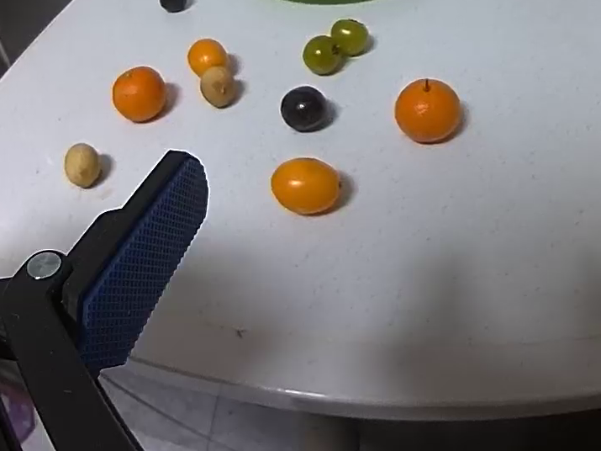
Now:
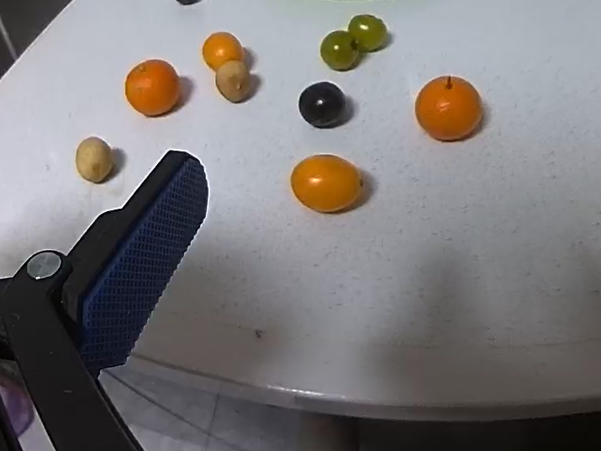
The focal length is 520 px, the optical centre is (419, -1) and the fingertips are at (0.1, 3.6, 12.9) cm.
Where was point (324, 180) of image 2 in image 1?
[304, 182]
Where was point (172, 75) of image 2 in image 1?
[158, 81]
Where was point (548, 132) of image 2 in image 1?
[529, 132]
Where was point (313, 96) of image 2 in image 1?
[294, 100]
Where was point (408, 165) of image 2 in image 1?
[389, 166]
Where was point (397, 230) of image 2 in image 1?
[376, 231]
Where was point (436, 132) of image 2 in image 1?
[416, 134]
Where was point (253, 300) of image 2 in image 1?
[236, 301]
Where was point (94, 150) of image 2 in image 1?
[82, 155]
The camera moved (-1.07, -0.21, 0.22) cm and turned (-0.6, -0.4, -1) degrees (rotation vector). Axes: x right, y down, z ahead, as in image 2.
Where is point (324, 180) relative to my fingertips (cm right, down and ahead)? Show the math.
Same point in image 1: (304, 182)
Lens distortion: too large to triangulate
Depth ≈ 25.5 cm
Right of the camera ≈ -4.9 cm
Down from the camera ≈ 9.4 cm
From the fingertips = (right, down, depth) − fingertips = (-4.9, 9.4, 25.5) − (0.1, 3.6, 12.9) = (-5.0, 5.8, 12.6) cm
If I closed now, would that point be between the fingertips? no
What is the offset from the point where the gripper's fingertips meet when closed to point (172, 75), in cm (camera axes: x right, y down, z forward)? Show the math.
Same point in image 1: (158, 81)
Lens distortion: too large to triangulate
Depth ≈ 33.1 cm
Right of the camera ≈ -17.2 cm
Down from the camera ≈ 5.3 cm
From the fingertips = (right, down, depth) − fingertips = (-17.2, 5.3, 33.1) − (0.1, 3.6, 12.9) = (-17.3, 1.7, 20.2) cm
If I closed now, would that point be between the fingertips? no
